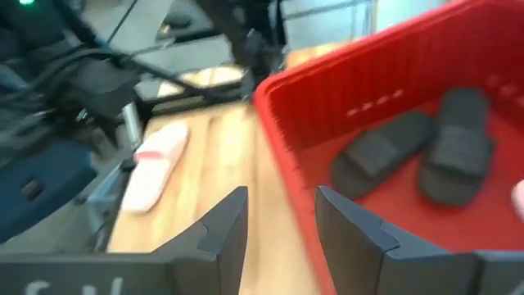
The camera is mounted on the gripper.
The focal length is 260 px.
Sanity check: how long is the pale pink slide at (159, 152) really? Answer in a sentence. It comes to about 24.6 cm.
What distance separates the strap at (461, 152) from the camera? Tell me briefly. Roughly 41.6 cm.
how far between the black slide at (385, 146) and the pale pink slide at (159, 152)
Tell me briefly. Roughly 49.2 cm.
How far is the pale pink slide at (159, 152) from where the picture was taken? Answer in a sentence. It's about 63.0 cm away.
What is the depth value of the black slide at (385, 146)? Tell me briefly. Close to 47.4 cm.
